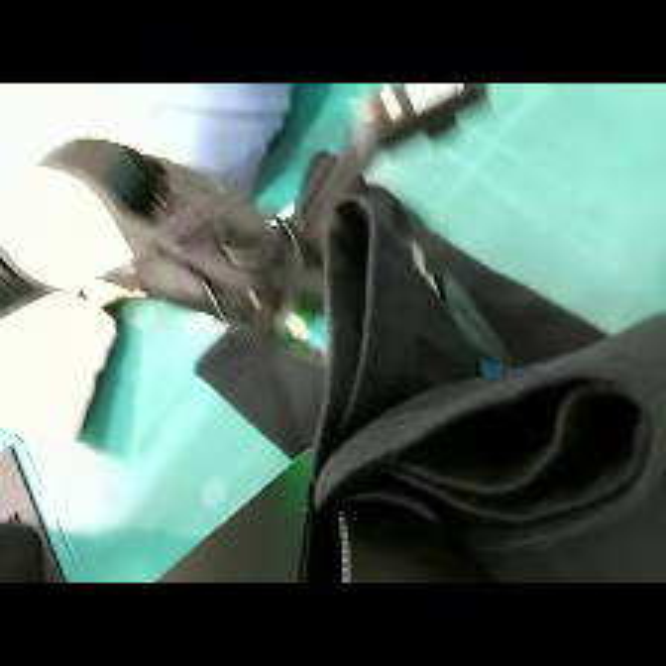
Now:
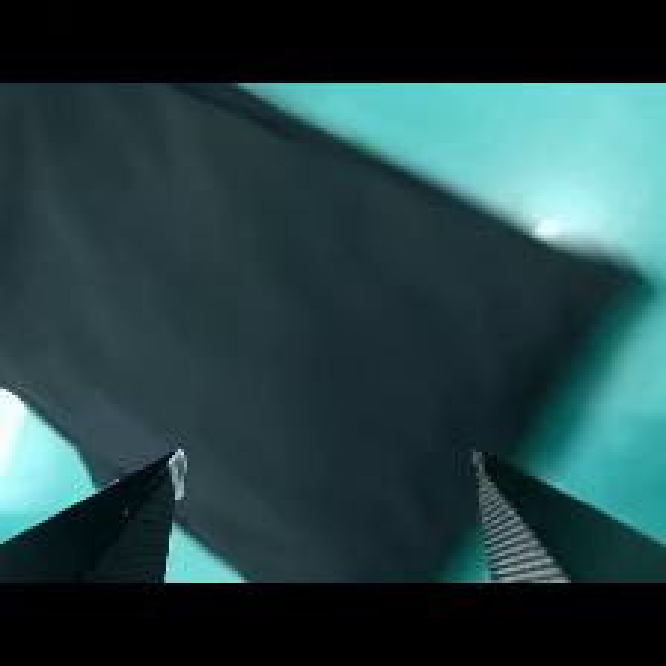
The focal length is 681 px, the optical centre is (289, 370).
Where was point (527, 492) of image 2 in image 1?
on the gripper
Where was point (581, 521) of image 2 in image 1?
on the gripper
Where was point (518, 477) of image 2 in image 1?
on the gripper
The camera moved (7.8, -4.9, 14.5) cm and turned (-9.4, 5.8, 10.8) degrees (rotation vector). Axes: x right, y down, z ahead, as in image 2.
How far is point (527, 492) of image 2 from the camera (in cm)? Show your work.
In image 1: it moves with the camera, so can't triangulate
Depth by eye ≈ 14.7 cm
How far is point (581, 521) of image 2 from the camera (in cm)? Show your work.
In image 1: it moves with the camera, so can't triangulate
Depth by eye ≈ 12.9 cm
